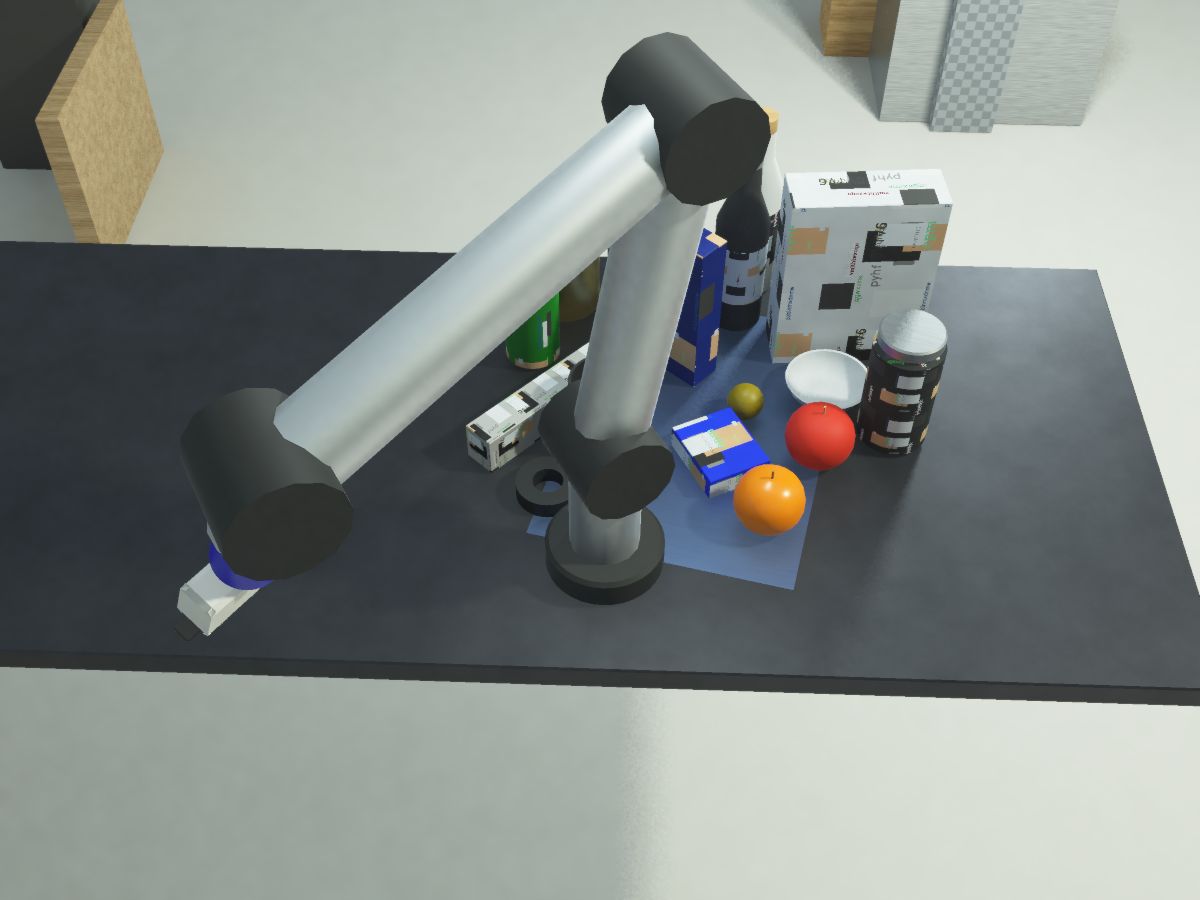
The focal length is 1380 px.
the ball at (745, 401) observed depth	4.8 feet
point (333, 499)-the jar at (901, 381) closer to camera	point (333, 499)
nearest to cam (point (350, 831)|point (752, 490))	point (752, 490)
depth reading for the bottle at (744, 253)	5.0 feet
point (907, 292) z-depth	4.9 feet
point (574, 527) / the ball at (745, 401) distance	0.9 feet
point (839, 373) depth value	5.1 feet
